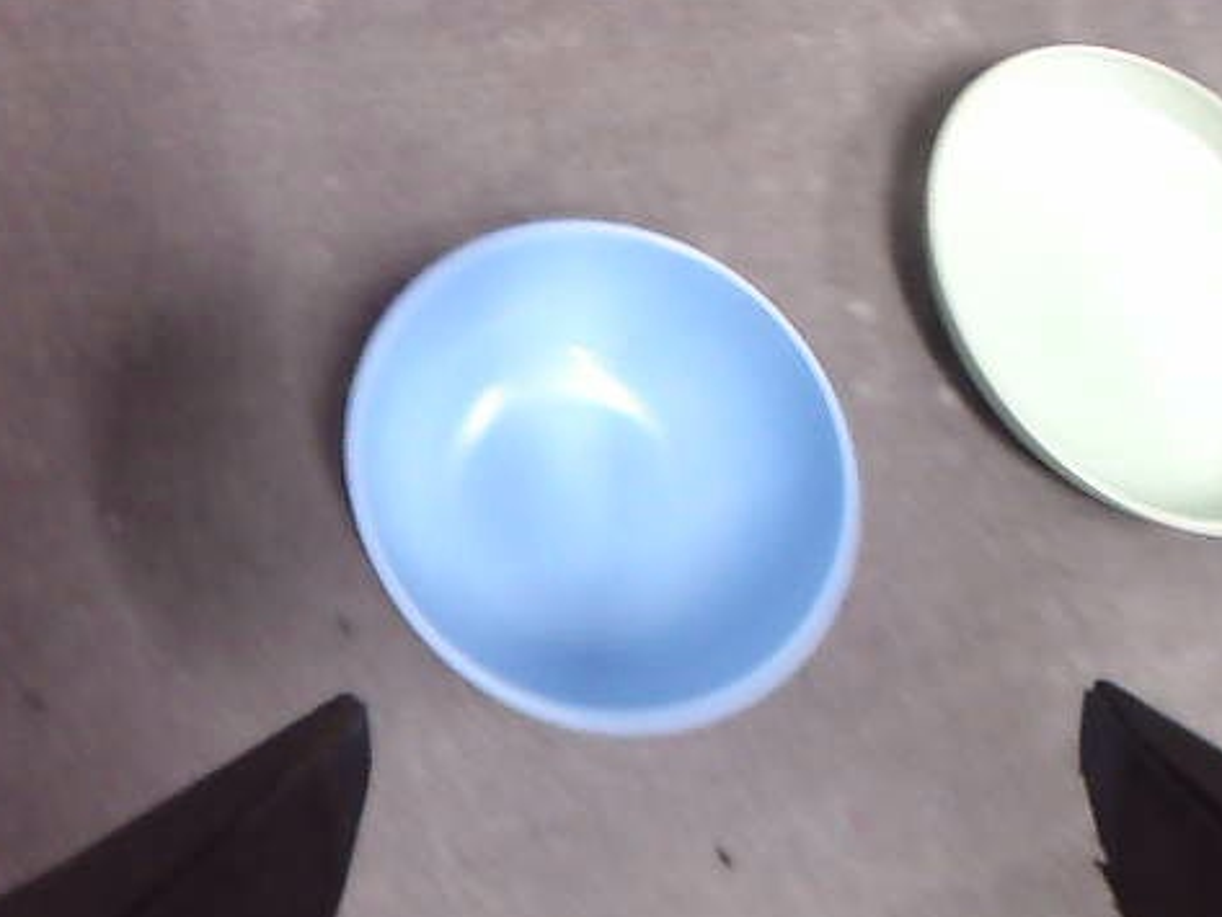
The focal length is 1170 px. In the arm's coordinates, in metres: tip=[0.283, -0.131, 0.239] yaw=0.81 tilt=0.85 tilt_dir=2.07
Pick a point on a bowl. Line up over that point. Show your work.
Bowl: at (603, 473)
Going straight down, the gripper lands at: (466, 888)
Offset right in the image ≈ 0.027 m
Offset up in the image ≈ 0.114 m
Image right, in the arm's axes = (cos(yaw), sin(yaw)) = (cos(0.81), sin(0.81)) = (0.689, 0.724)
Image up, in the arm's axes = (-sin(yaw), cos(yaw)) = (-0.724, 0.689)
Move = offset right × image right + offset up × image up = 0.027 × (0.689, 0.724) + 0.114 × (-0.724, 0.689) = (-0.064, 0.098) m
New position = tip + move = (0.283, -0.131) + (-0.064, 0.098) = (0.219, -0.033) m
Distance to move = √((-0.064)² + 0.098²) = 0.117 m
Lined up already (within 0.02 m)? 0.117 ≥ 0.02, so no
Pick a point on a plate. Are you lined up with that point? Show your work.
Plate: at (1150, 285)
Going straight down, the gripper lands at: (466, 888)
Offset right in the image ≈ 0.248 m
Offset up in the image ≈ 0.230 m
Image right, in the arm's axes = (cos(yaw), sin(yaw)) = (cos(0.81), sin(0.81)) = (0.689, 0.724)
Image up, in the arm's axes = (-sin(yaw), cos(yaw)) = (-0.724, 0.689)
Move = offset right × image right + offset up × image up = 0.248 × (0.689, 0.724) + 0.230 × (-0.724, 0.689) = (0.004, 0.338) m
New position = tip + move = (0.283, -0.131) + (0.004, 0.338) = (0.287, 0.207) m
Distance to move = √(0.004² + 0.338²) = 0.338 m
Lined up (within 0.02 m)? 0.338 ≥ 0.02, so no
